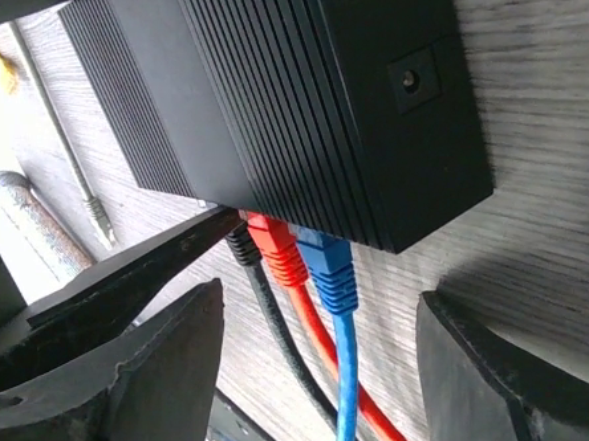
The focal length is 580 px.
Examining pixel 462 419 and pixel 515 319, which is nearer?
pixel 462 419

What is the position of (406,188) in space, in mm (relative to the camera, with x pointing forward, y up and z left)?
(102, 6, -20)

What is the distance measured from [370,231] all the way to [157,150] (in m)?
0.095

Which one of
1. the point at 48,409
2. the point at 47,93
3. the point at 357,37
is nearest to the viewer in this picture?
the point at 48,409

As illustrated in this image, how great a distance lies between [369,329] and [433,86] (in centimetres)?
10.2

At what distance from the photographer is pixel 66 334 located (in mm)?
140

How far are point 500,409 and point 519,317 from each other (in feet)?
0.188

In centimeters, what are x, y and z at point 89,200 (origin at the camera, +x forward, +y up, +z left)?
(43.2, 1.4, 15.0)

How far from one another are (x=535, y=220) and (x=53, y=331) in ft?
0.361

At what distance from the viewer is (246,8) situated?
0.344 feet

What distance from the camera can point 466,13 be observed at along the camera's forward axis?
3.90 inches

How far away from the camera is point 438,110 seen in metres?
0.102

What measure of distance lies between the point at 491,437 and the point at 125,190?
1.008 feet

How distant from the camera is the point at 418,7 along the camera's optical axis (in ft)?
0.315

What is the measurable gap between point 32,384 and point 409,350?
0.113 meters

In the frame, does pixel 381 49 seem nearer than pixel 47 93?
Yes

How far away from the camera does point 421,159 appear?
102mm

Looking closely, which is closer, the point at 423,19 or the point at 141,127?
the point at 423,19

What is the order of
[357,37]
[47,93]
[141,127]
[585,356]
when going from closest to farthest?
[357,37], [585,356], [141,127], [47,93]

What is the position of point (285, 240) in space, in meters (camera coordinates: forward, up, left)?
(0.169, -0.006, 0.002)

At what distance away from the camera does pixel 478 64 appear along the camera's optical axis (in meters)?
0.102

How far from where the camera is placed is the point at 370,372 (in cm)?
19.7

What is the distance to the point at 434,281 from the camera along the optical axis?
0.144 m
